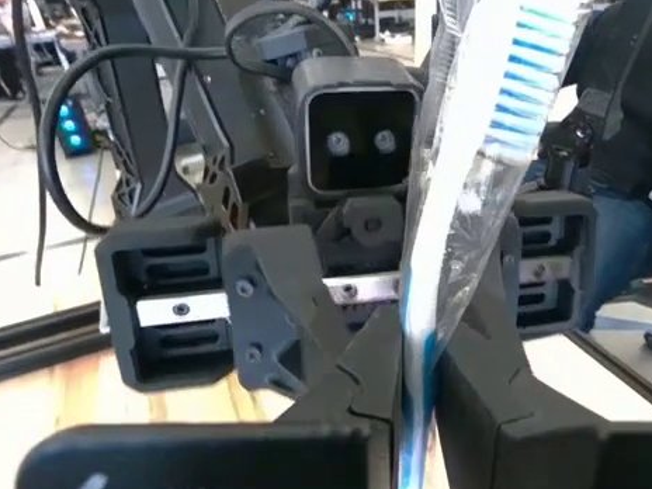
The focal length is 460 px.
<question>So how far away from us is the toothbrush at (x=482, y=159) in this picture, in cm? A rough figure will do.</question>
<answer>8 cm.</answer>
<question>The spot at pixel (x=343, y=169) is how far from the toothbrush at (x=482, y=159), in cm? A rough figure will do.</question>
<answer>11 cm.</answer>
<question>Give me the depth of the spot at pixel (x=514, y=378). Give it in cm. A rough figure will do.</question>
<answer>7 cm.</answer>
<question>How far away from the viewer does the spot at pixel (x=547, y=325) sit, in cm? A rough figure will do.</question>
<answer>20 cm.</answer>
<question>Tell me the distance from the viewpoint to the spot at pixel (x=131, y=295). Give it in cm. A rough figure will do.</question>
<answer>18 cm.</answer>
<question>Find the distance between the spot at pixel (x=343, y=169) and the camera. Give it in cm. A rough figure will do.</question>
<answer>18 cm.</answer>
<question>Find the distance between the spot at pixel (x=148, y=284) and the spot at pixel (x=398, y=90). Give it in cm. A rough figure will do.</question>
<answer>12 cm.</answer>
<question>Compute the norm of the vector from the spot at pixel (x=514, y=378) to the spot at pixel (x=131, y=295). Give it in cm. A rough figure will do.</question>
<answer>15 cm.</answer>
